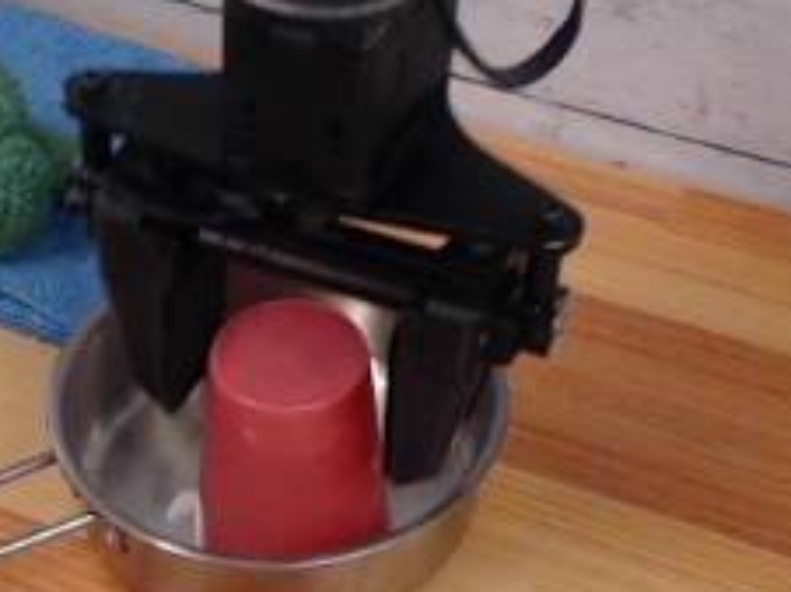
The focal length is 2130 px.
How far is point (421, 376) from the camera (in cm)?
39.6
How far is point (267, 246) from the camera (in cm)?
40.4
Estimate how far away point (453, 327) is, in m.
0.384
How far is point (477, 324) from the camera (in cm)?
38.3
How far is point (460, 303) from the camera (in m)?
0.384
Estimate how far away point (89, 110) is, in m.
0.398
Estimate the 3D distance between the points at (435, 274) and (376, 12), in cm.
6.3
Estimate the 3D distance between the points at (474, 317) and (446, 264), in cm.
1.2
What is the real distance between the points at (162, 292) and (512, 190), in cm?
7.2
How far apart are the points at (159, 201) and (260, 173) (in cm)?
2.9
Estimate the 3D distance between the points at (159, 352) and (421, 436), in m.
0.056
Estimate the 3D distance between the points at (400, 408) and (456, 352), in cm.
2.1
